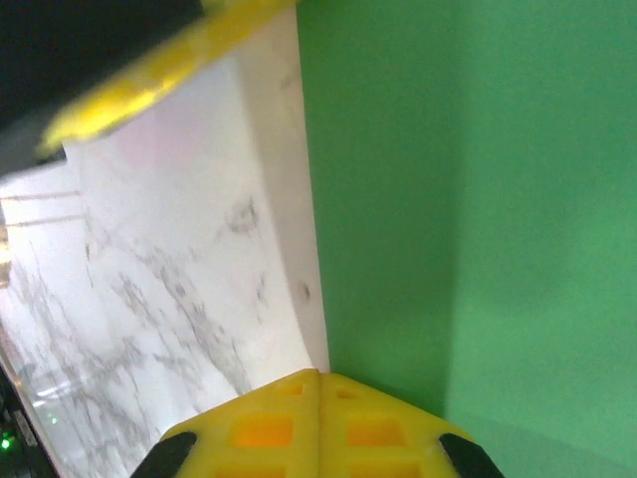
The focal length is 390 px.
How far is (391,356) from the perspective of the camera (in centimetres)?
8.0

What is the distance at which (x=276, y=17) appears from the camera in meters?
0.083

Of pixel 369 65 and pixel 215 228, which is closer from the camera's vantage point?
pixel 369 65

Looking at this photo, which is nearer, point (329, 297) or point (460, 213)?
point (460, 213)

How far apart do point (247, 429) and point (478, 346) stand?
0.044 metres

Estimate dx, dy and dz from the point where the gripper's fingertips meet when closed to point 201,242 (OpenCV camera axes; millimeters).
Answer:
(-36, -36, 24)

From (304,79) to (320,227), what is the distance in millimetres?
31

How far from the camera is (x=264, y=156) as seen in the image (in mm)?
93

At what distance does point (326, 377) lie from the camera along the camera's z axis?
3.38 inches

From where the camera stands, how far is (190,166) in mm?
114

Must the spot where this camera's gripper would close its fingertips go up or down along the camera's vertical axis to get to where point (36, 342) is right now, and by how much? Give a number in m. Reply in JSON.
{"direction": "down", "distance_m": 0.036}

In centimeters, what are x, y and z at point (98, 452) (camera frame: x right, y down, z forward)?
(-13.0, 12.4, 22.9)

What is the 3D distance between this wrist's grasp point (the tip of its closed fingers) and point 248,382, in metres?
0.031

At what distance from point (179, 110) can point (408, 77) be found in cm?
7.2

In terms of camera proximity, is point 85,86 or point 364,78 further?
point 364,78

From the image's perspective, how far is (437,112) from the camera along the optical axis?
0.213 ft

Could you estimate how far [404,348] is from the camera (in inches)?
3.06

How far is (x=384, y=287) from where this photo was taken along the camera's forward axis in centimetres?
7.8

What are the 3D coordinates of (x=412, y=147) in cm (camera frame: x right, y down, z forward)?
(1.7, -1.7, 6.9)

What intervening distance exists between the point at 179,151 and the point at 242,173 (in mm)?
29

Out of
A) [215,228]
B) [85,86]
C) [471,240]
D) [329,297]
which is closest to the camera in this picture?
[85,86]

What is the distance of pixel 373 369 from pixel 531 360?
3.2 cm

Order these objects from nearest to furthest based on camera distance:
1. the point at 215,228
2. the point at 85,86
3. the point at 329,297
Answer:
the point at 85,86, the point at 329,297, the point at 215,228

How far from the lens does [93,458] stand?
0.787ft

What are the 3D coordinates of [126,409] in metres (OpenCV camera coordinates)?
(-0.091, 0.080, 0.185)

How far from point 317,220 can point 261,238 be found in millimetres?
20

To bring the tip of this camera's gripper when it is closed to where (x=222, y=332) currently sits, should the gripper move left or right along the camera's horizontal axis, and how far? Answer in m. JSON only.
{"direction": "left", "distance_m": 0.030}
